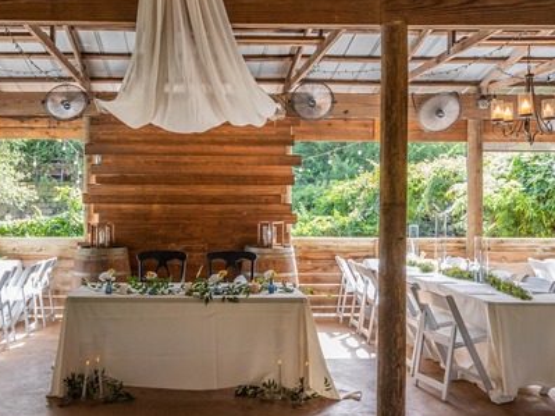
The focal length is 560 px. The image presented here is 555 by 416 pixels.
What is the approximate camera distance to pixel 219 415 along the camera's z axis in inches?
154

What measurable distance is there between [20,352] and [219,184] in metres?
3.36

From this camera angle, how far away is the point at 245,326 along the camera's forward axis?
4.27 m

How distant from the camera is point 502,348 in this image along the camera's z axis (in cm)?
431

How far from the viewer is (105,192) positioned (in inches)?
288

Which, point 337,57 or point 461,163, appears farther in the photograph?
point 461,163

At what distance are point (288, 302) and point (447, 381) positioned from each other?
1.33 m

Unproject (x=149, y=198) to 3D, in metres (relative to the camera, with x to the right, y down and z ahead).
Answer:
(-1.76, -0.13, 7.41)

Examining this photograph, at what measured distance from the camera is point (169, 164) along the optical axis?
7.47 m

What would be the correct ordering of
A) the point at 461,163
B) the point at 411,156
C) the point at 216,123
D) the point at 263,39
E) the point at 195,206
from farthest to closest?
the point at 411,156, the point at 461,163, the point at 195,206, the point at 263,39, the point at 216,123

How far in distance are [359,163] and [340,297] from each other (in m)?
8.85

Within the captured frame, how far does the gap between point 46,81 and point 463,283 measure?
6007 millimetres

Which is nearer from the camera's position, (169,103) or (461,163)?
(169,103)

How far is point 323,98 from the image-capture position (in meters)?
7.46

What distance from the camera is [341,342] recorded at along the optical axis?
6.28m

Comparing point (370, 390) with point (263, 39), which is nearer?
point (370, 390)

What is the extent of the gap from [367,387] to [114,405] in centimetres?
206

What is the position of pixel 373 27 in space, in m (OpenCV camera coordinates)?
(0.62, -1.21, 3.85)

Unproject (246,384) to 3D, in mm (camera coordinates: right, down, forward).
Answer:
(-250, 1367, 4296)

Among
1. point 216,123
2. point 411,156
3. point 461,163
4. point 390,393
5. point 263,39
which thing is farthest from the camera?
point 411,156

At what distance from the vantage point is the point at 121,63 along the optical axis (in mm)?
7196

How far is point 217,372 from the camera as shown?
13.8 ft

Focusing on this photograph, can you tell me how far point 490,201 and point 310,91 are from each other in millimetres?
5679
